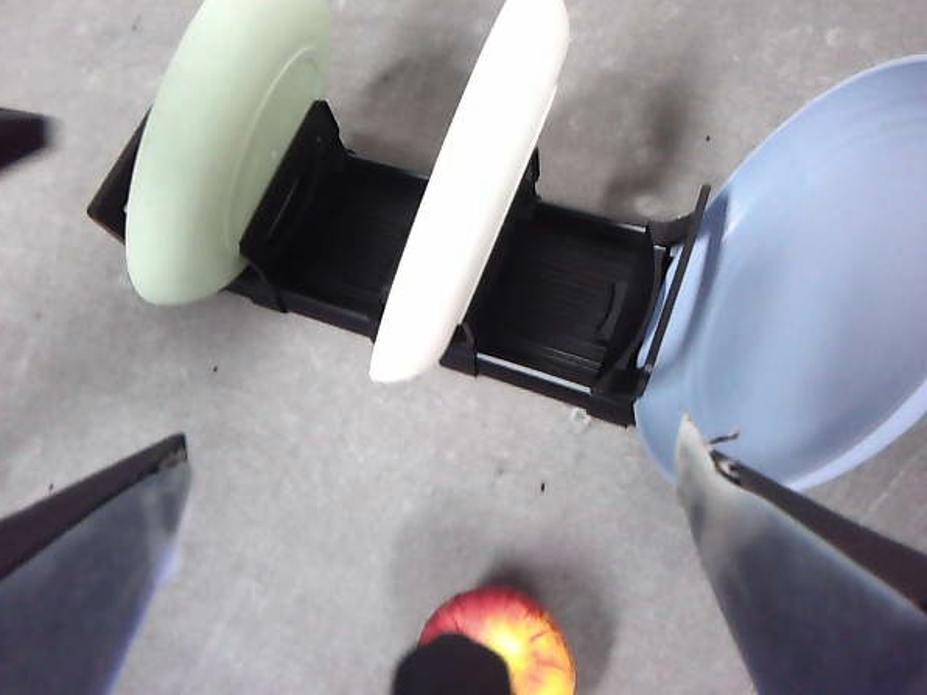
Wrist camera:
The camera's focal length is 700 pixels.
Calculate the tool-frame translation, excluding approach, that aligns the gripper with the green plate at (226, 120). Left by 9.4 centimetres, up by 4.2 centimetres.
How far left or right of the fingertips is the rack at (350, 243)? Left by 5.7 centimetres.
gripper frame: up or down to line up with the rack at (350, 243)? Down.
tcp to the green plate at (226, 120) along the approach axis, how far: Roughly 20.5 centimetres.
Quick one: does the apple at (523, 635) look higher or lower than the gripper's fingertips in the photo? Lower.
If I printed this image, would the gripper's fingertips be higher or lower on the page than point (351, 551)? Higher.
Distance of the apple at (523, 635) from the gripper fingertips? Roughly 19.9 centimetres.
